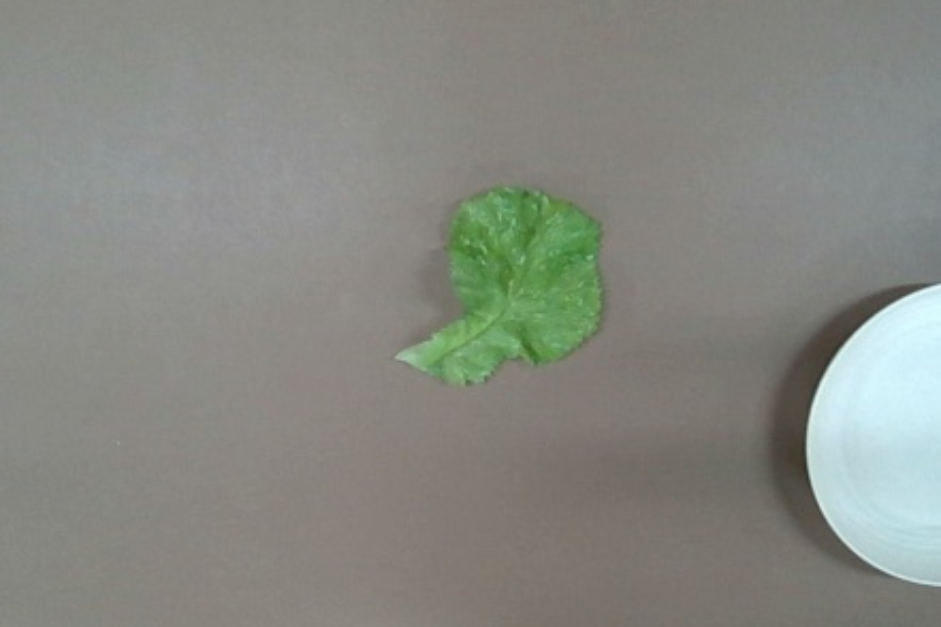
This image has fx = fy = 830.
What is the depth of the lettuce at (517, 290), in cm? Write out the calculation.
Real size ≈ 14.2 cm
Endpoints: (481, 380), (555, 199)
Apparent size = √((555 - 481)² + (380 - 199)²) = 196 px
Distance = focal length · real size / apparent size = 830 · 14.2 / 196 = 60.1 cm
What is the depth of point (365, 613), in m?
0.651
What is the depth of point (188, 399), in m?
0.628
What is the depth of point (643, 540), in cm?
63.5
